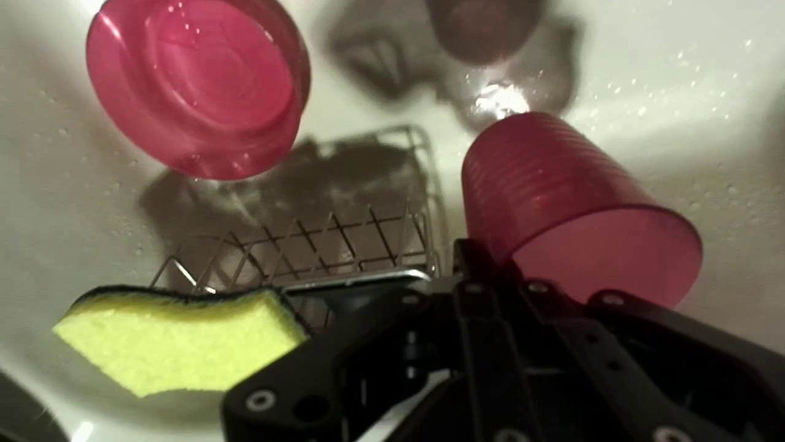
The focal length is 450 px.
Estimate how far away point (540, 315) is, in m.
0.11
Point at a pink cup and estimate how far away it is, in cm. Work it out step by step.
Position in the image: (200, 69)
Edge pixels: (95, 89), (308, 89)
Size in pixels = 308 - 95 = 213 px
Real size: about 13.0 cm
Depth = focal length * real size / size in pixels = 450 * 13.0 / 213 = 27.5 cm
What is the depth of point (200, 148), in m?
0.31
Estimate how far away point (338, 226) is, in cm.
35.4
